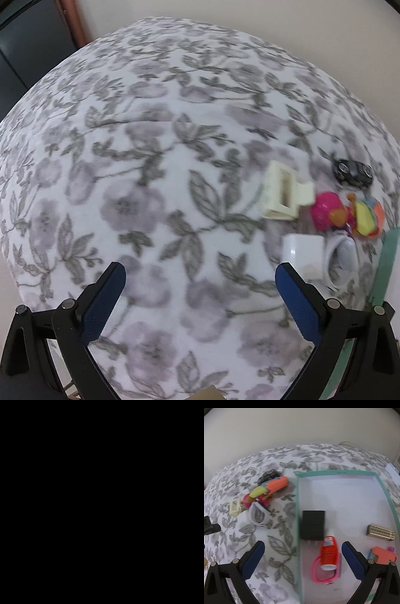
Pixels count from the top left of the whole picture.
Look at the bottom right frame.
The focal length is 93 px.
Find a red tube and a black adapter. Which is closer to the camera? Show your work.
Red tube: pixel (328, 555), depth ≈ 11.7 cm
Black adapter: pixel (313, 525), depth ≈ 15.4 cm
Comparison: 11.7 < 15.4
Closer: red tube
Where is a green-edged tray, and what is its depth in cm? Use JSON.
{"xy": [337, 472], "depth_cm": 20.7}
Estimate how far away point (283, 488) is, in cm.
23.9
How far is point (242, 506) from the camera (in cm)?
22.0
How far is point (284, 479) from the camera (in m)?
0.221
